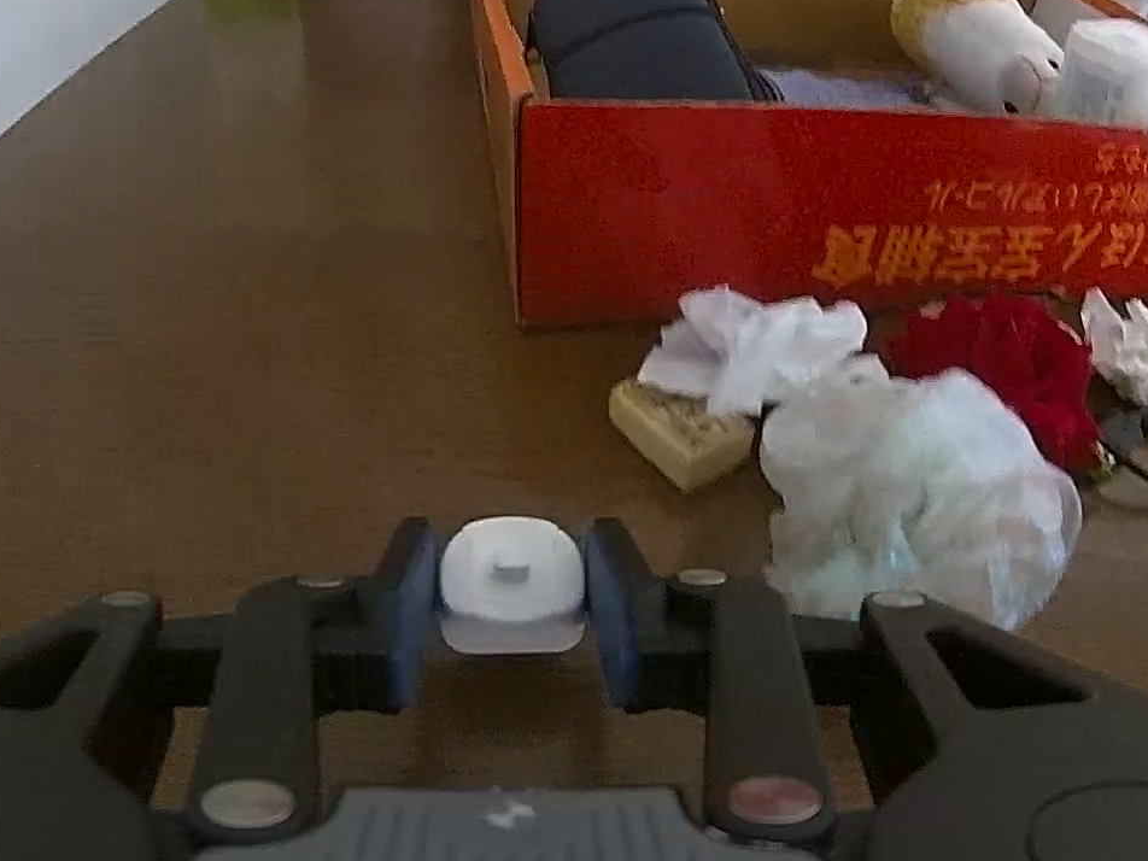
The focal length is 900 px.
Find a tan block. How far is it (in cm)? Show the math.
Pixel: (680, 435)
Edge pixels: (608, 413), (743, 467)
Span in pixels = √((743 − 608)² + (467 − 413)²) = 145 px
Real span ≈ 3.6 cm
Distance = focal length × real span ÷ span in pixels = 900 × 3.6 ÷ 145 = 22.3 cm
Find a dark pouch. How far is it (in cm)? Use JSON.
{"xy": [638, 25], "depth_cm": 30.1}
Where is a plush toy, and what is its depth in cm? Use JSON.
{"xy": [976, 19], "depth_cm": 34.4}
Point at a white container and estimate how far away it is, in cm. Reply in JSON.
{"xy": [1126, 74], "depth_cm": 25.7}
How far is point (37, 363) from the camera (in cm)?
24.9
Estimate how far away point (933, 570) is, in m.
0.139
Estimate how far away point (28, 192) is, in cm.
34.0
